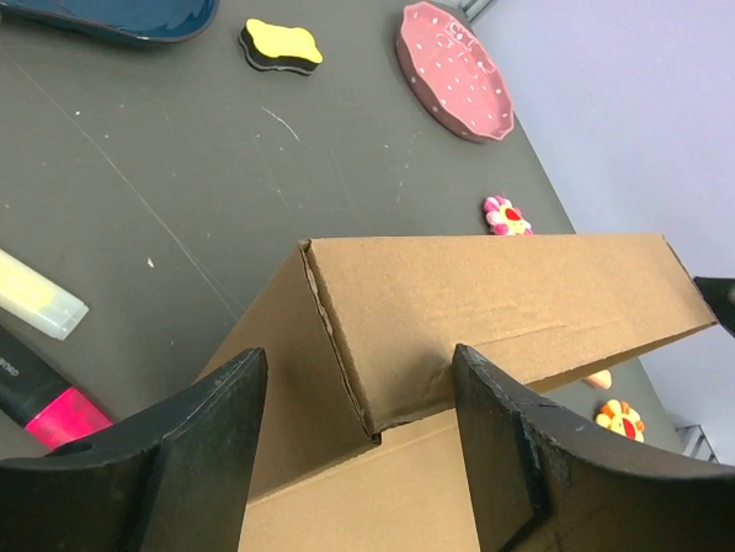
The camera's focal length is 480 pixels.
Input: How far left or right of the fingertips is the pink-and-white plush flower? Reply in plain English.
Output: It's 16.4 cm to the right.
Input: What is the fingertip distance to the dark blue dish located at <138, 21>? Reply in plain English.
Output: That's about 32.5 cm.
Input: Work out how far left or right the brown corrugated cardboard box located at <360, 320> is from the claw. Reply in plain English.
Output: 0.1 cm to the right.
Input: Along the gripper's pointing direction, how far is the fingertip plane from the pink-and-white plush flower? Reply in plain English.
Output: 33.2 cm more.
